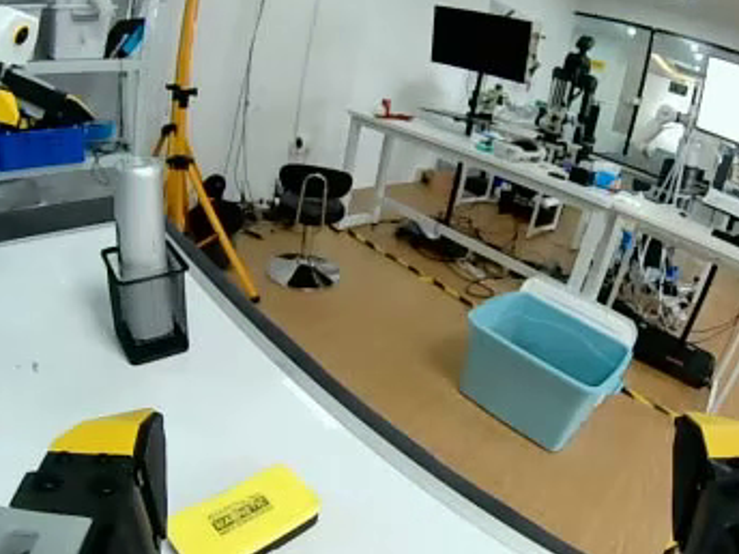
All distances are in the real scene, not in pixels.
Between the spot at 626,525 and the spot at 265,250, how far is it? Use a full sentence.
A string stretched from the spot at 265,250 to the spot at 626,525 would measure 211.1 centimeters.
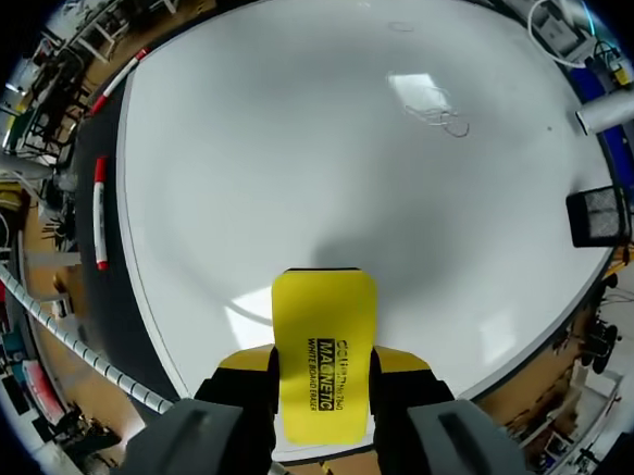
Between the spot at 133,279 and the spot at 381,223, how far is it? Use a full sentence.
A string stretched from the spot at 381,223 to the spot at 133,279 would measure 24.3 centimeters.
